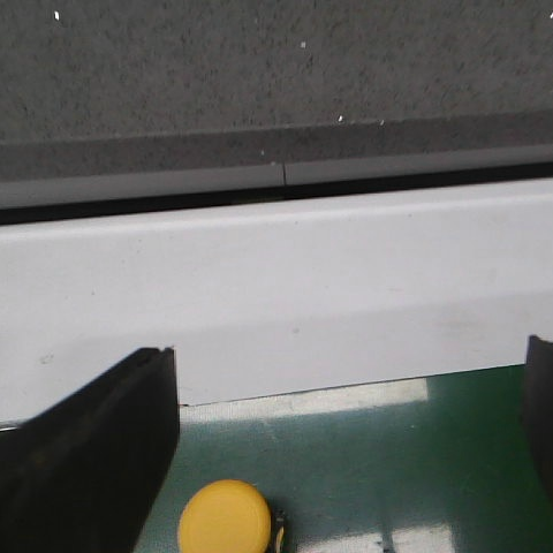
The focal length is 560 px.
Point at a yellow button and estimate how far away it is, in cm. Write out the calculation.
Location: (225, 519)
Opposite edges: (181, 516), (270, 516)
Size in pixels = 270 - 181 = 89 px
Physical size ~ 3.5 cm
Distance from the camera = focal length * physical size / size in pixels = 560 * 3.5 / 89 = 22.0 cm
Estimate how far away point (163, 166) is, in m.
0.415
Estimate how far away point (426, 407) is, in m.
0.327
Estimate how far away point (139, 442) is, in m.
0.090
